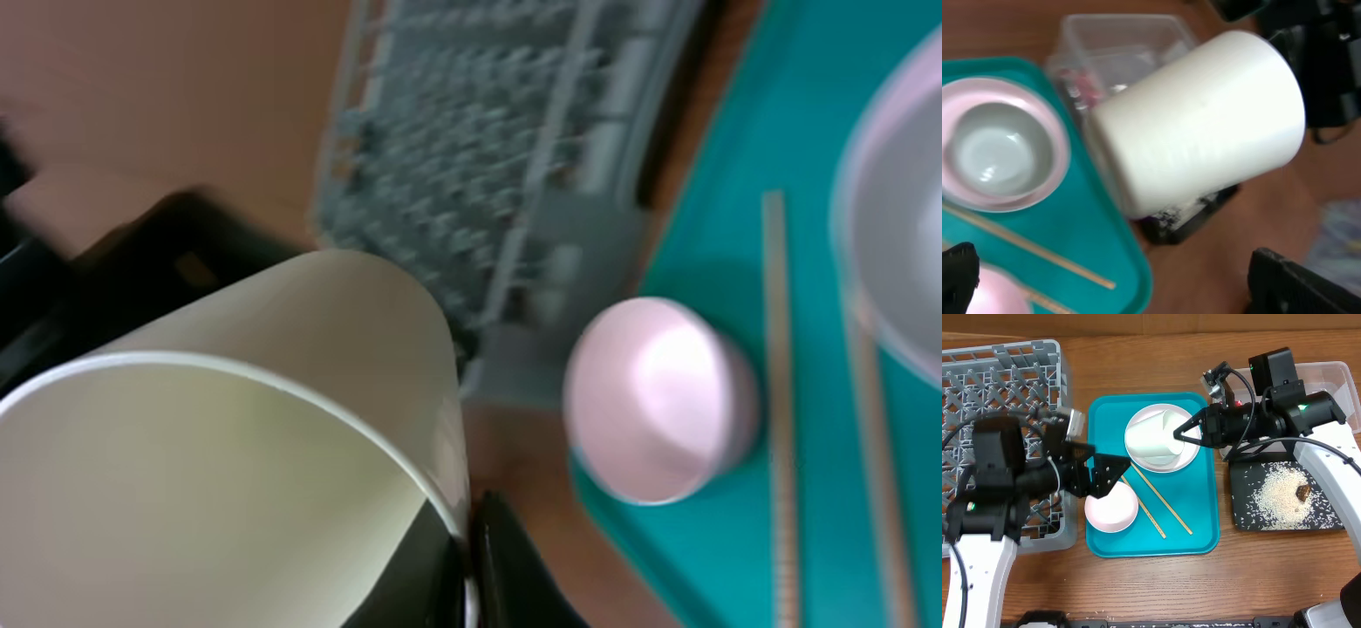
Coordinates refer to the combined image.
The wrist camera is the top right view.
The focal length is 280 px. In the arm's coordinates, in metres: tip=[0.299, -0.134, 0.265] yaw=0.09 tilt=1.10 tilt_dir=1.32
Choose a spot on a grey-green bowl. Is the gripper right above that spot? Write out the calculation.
Grey-green bowl: at (996, 152)
Where the gripper would land: (985, 296)
Error right in the image: about -0.010 m, after correcting for the viewing angle (in raw pixels, the point is right of the landing spot)
Error up in the image: about 0.171 m
Image right, in the arm's axes = (cos(yaw), sin(yaw)) = (cos(0.09), sin(0.09)) = (0.996, 0.090)
Image up, in the arm's axes = (-sin(yaw), cos(yaw)) = (-0.090, 0.996)
Move = error right * image right + error up * image up = -0.010 * (0.996, 0.090) + 0.171 * (-0.090, 0.996) = (-0.025, 0.169) m
Goal = tip + move = (0.299, -0.134) + (-0.025, 0.169) = (0.274, 0.035) m
Distance to move = sqrt((-0.025)^2 + 0.169^2) = 0.171 m
Lined up (within 0.02 m)? 0.171 >= 0.02, so no
